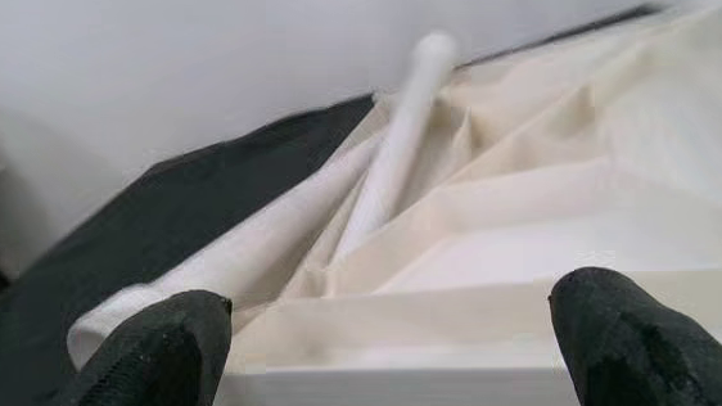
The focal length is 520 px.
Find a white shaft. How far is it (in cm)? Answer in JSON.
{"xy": [387, 179], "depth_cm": 31.5}
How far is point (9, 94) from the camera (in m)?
0.86
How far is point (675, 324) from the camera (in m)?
0.07
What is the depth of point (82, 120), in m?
0.86
